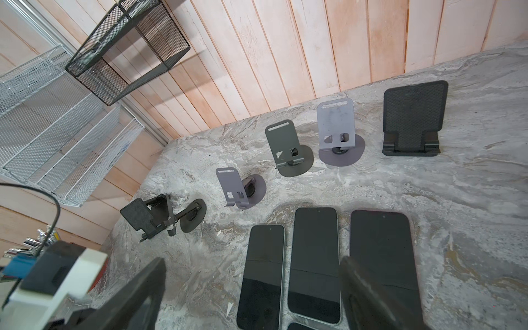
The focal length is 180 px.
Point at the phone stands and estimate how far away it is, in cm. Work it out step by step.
Location: (285, 143)
Endpoints: (281, 120), (299, 175)
Apparent size = √((299 - 281)² + (175 - 120)²) = 58 px
Actual size ≈ 12.0 cm
Depth = focal length × actual size / apparent size = 180 × 12.0 / 58 = 37.2 cm
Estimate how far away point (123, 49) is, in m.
0.605
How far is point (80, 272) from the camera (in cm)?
15.8
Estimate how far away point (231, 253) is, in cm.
36.3
